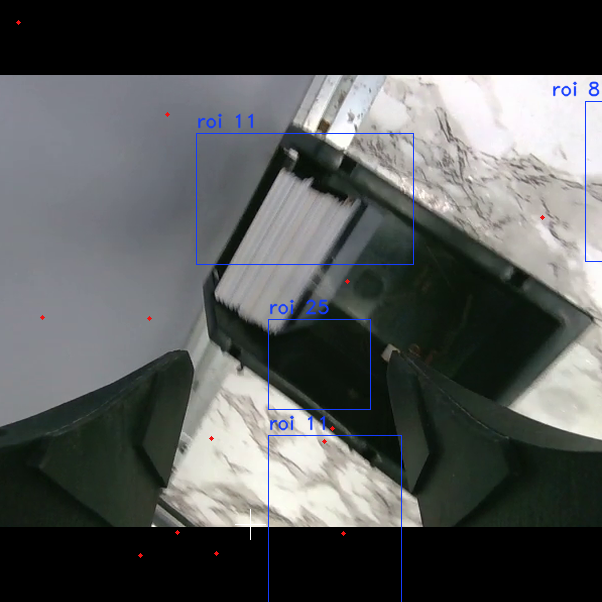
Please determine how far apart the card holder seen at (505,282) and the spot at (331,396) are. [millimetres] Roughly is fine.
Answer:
107 millimeters.
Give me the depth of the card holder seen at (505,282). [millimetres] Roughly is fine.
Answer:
166 millimeters.
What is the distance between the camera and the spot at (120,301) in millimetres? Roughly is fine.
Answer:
239 millimeters.
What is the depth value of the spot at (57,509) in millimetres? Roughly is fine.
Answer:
70 millimeters.
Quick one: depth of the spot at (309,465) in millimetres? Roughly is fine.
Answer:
304 millimeters.
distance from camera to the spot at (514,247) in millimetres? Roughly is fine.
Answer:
233 millimeters.
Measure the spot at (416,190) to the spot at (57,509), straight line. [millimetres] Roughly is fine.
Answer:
235 millimeters.
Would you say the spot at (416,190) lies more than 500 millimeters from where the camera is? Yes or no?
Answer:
No.
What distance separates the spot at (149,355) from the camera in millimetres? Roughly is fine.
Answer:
313 millimeters.
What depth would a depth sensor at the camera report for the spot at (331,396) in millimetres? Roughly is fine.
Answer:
219 millimeters.
